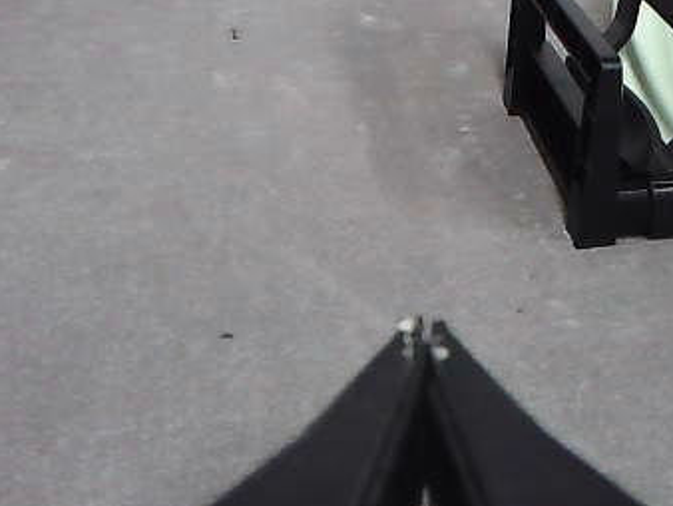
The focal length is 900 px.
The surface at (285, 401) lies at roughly 279 mm from the camera.
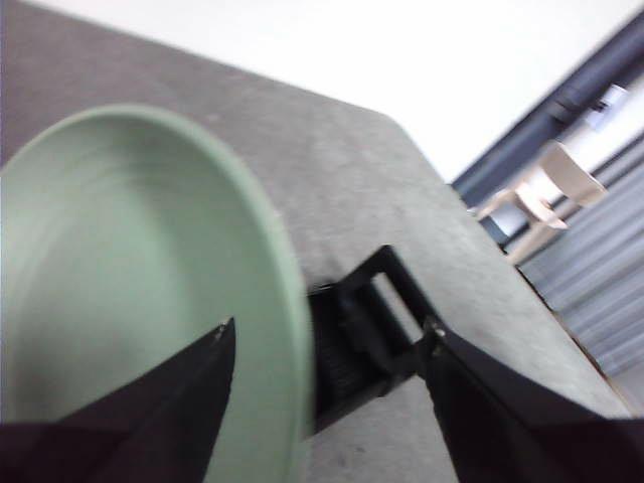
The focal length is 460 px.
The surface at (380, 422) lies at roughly 403 mm from the camera.
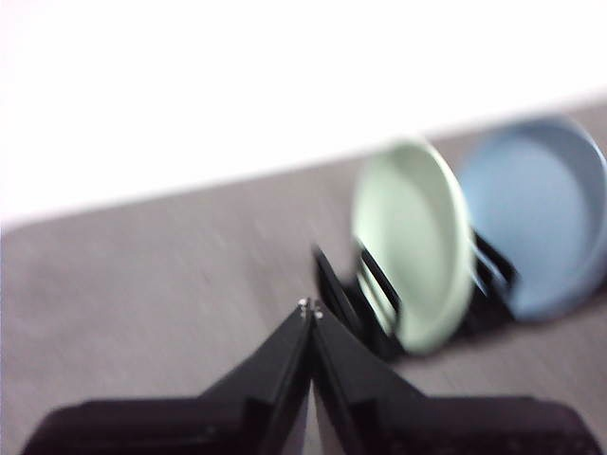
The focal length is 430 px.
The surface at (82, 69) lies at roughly 649 mm from the camera.
